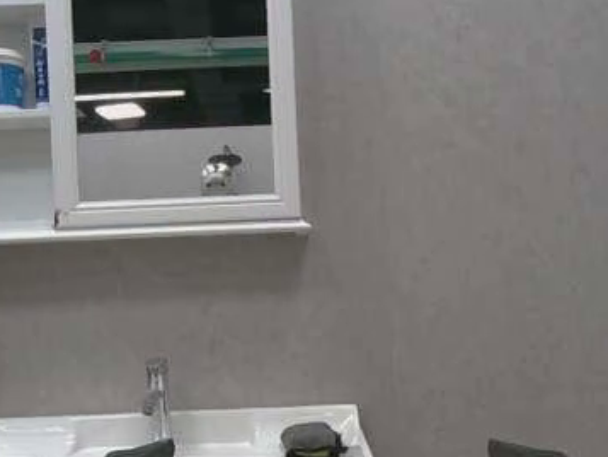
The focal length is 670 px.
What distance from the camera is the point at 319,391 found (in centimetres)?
140.5

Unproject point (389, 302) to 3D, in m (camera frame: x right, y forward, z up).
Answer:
(0.182, 1.419, -0.160)

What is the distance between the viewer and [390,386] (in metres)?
1.41

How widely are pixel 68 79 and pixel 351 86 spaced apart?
1.877ft

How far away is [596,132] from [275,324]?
0.80 metres

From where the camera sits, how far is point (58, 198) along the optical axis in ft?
4.30

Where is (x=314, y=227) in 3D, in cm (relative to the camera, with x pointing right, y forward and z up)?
(2.1, 142.7, -0.1)

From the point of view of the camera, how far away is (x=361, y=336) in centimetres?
141.4

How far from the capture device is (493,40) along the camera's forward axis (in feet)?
4.77

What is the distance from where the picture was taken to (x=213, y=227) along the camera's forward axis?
1.31 metres

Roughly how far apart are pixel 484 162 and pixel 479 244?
17.4 cm

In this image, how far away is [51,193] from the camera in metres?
1.42

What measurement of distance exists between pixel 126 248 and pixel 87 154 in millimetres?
211

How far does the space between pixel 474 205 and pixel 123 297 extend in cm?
77.4

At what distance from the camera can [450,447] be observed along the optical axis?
1400mm

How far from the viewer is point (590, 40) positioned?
1453 millimetres

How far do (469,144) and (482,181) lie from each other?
8.5 cm

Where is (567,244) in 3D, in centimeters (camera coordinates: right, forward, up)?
(56.4, 142.7, -3.6)
